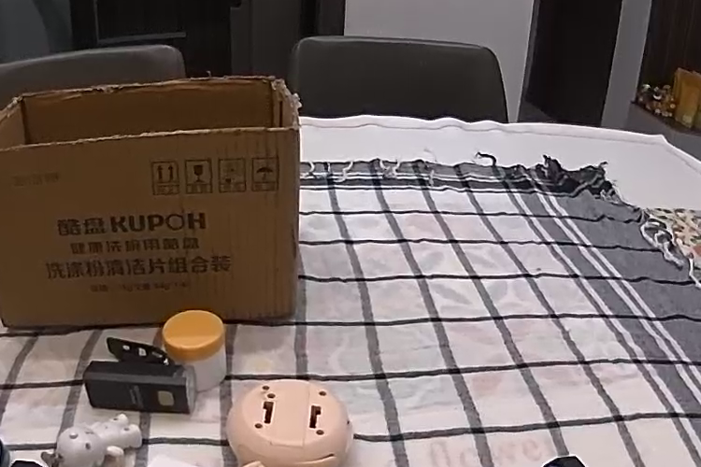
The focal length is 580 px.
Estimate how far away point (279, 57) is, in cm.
174.8
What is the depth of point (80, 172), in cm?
34.2
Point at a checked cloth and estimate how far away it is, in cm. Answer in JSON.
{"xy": [472, 329], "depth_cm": 42.8}
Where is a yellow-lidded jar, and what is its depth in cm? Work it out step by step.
Position in the image: (193, 347)
Endpoints: (193, 310), (193, 395)
Span in pixels = 395 − 310 = 85 px
Real span ≈ 5.5 cm
Distance from the camera = focal length × real span ÷ span in pixels = 580 × 5.5 ÷ 85 = 37.5 cm
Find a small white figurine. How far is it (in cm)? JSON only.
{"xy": [93, 445], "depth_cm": 30.0}
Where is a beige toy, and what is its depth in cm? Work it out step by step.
Position in the image: (292, 431)
Endpoints: (226, 425), (350, 445)
Span in pixels = √((350 − 226)² + (445 − 425)²) = 126 px
Real span ≈ 6.8 cm
Distance from the camera = focal length × real span ÷ span in pixels = 580 × 6.8 ÷ 126 = 31.3 cm
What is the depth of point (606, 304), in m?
0.46
